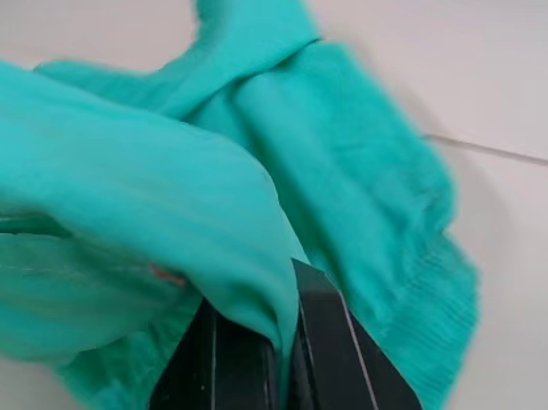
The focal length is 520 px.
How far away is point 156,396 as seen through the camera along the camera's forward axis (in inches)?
2.33

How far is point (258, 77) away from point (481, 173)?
0.105 m

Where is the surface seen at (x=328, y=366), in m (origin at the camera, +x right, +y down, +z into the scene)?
(0.006, 0.019, 0.062)

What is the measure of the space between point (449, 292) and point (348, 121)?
88 millimetres

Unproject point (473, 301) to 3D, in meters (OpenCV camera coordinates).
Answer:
(0.063, 0.031, 0.168)

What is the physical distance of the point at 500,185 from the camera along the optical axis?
8.81 inches

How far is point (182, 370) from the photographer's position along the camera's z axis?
6.0cm

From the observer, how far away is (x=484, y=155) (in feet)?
0.788

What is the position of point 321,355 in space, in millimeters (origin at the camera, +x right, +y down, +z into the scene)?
(6, 18, 63)

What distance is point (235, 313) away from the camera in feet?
0.215

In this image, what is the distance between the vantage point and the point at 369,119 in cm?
22.4

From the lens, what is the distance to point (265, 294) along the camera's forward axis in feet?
0.216

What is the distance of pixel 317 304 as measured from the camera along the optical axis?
0.069 meters

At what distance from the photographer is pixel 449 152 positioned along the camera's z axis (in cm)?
24.4
